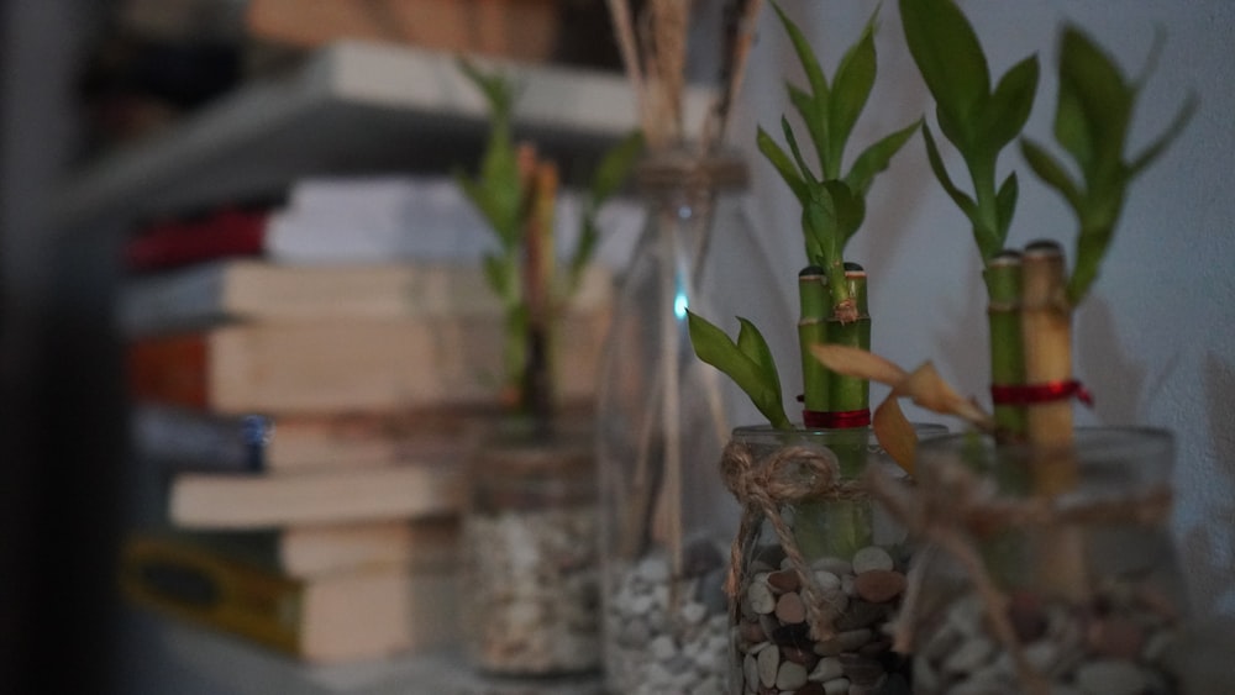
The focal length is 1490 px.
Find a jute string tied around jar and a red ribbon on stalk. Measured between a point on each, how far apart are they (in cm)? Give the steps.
Jute string tied around jar: at (770, 500), depth ~ 47.3 cm
Red ribbon on stalk: at (1040, 393), depth ~ 43.4 cm
Offset in the image plane ~ 8.3 cm
Depth offset = 47.3 - 43.4 = 3.9 cm
Distance = sqrt(offset in the image plane**2 + depth offset**2) = sqrt(8.3**2 + 3.9**2) = 9.2 cm
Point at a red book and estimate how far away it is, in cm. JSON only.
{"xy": [196, 240], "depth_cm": 78.4}
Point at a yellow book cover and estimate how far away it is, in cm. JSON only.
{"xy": [290, 600], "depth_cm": 72.1}
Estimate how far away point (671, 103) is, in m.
0.59
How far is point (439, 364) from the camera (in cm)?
74.3
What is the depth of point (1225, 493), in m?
0.50
